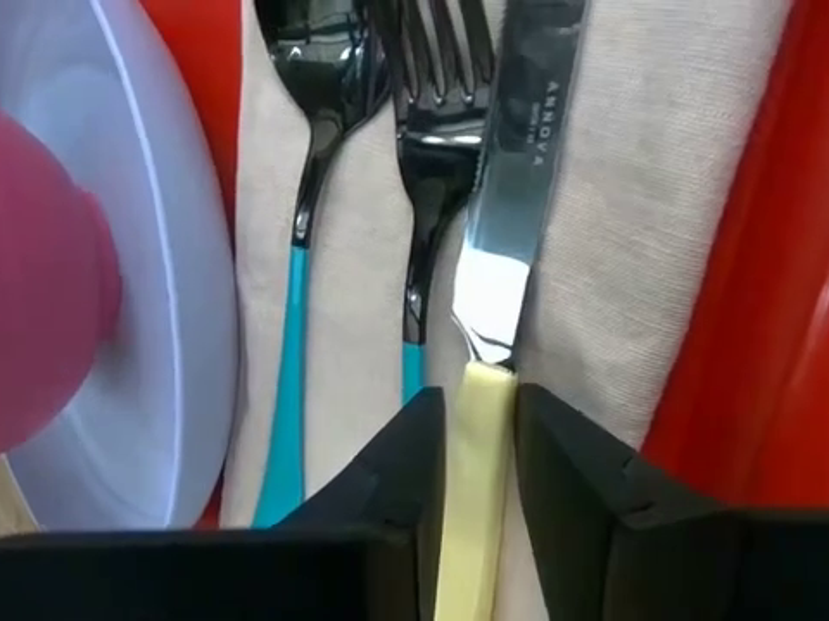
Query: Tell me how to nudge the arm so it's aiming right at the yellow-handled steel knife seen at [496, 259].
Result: 0.4 centimetres right and 2.7 centimetres up should do it.
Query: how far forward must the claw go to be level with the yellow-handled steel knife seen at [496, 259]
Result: Close to 1.2 centimetres.
